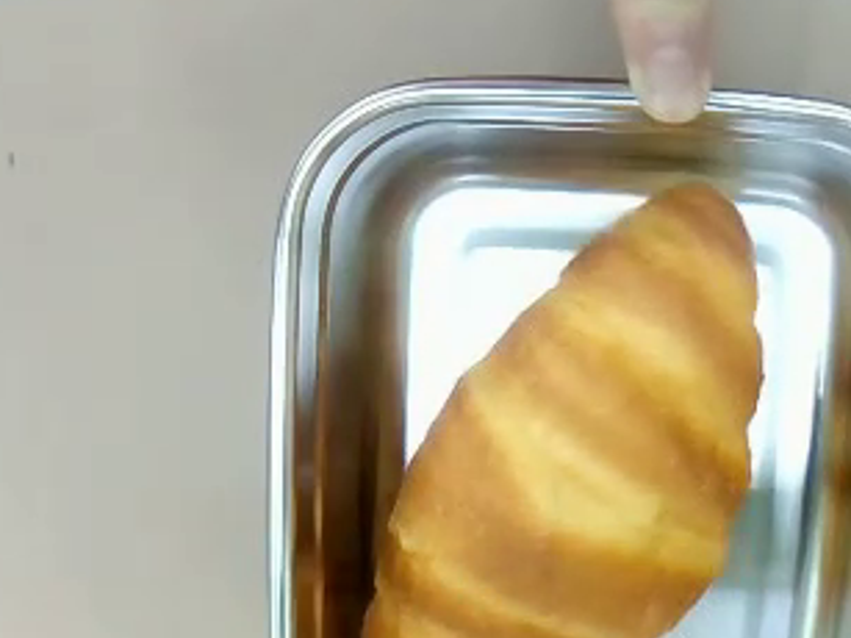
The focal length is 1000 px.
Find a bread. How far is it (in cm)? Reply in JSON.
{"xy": [575, 484], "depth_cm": 19.0}
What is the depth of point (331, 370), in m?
0.20
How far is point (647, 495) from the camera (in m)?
0.19
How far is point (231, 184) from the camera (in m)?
0.23
